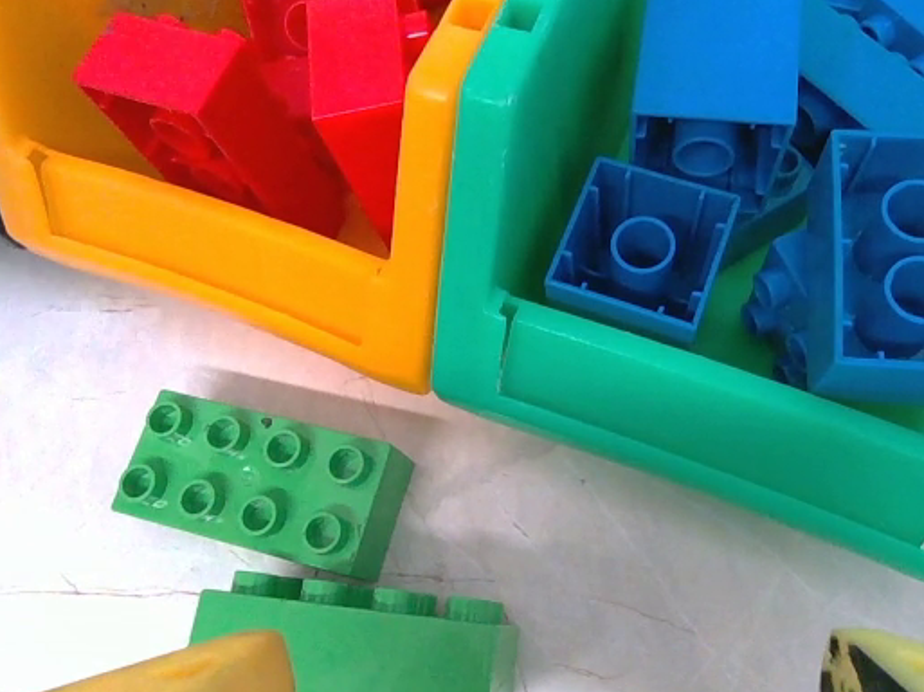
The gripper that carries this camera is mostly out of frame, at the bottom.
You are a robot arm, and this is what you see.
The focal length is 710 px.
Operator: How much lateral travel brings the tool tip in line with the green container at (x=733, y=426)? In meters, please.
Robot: 0.034m to the right.
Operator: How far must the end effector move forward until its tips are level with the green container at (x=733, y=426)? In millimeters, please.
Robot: 52mm.
